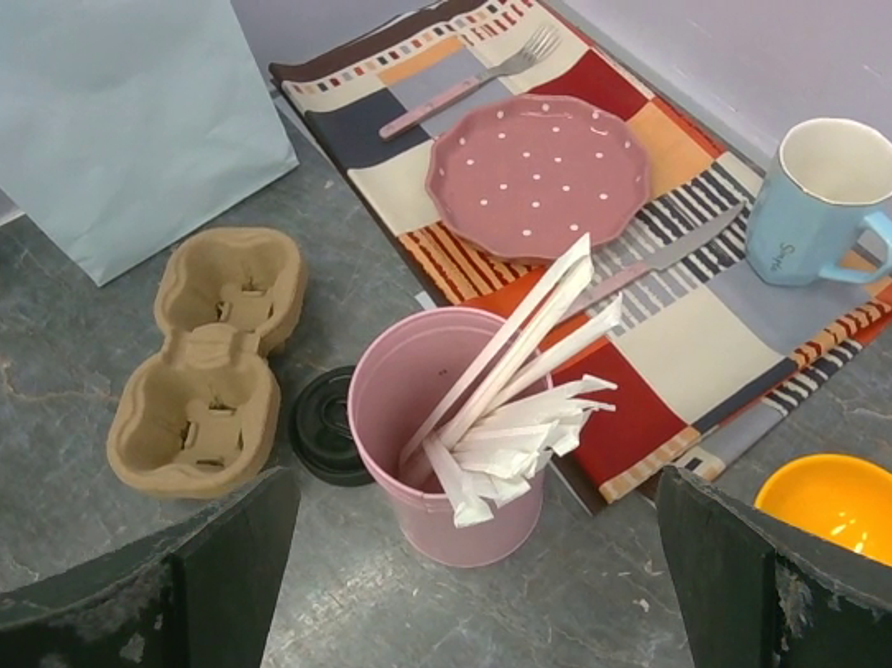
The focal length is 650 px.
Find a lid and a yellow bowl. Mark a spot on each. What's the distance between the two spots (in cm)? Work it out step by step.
Lid: pixel (320, 435), depth ~ 45.3 cm
Yellow bowl: pixel (840, 497), depth ~ 41.2 cm
Gap across the image ~ 34.7 cm
Depth gap = 45.3 - 41.2 = 4.1 cm
Distance = sqrt(gap across the image**2 + depth gap**2) = sqrt(34.7**2 + 4.1**2) = 34.9 cm
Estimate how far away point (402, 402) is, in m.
0.39
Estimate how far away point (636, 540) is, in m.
0.44
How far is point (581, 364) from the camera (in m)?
0.50
